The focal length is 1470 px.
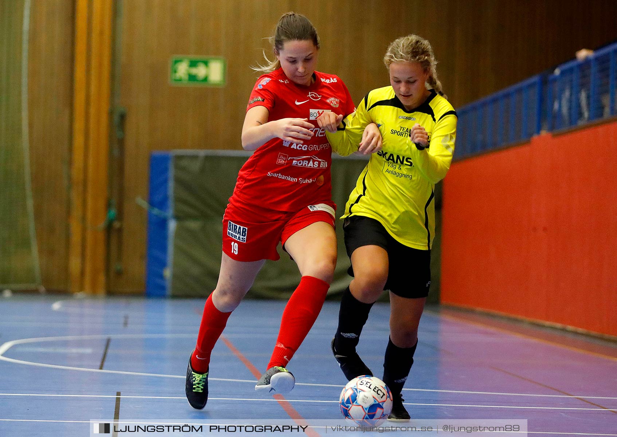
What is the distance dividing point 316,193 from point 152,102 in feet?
59.9

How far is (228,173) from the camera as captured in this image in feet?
76.9

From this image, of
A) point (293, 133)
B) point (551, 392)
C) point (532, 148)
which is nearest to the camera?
point (293, 133)

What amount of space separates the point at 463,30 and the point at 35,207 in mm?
7927

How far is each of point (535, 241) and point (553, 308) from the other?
1183 millimetres

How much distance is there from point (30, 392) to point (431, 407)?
6.74ft

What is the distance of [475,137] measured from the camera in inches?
849

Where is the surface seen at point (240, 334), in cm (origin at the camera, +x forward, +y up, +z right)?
(1395, -110, -65)

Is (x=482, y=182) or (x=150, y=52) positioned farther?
(x=150, y=52)

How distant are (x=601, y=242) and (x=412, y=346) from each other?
7960mm

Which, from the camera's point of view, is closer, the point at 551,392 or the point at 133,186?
the point at 551,392

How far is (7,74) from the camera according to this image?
923 inches

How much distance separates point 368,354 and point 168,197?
1259 centimetres

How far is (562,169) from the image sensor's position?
52.4 ft

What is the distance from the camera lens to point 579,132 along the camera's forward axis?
15.3 meters

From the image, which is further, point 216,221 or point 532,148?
point 216,221

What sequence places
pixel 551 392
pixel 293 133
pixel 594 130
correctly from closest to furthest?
1. pixel 293 133
2. pixel 551 392
3. pixel 594 130

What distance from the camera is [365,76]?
25031 millimetres

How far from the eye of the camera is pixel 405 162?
6441 millimetres

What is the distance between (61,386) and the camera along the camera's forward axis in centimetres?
788

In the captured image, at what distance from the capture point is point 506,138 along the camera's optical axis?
1931 centimetres

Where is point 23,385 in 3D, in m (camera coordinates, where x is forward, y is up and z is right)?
(7.94, -0.90, -1.54)

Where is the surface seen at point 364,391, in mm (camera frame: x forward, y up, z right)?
(5879, -692, 224)
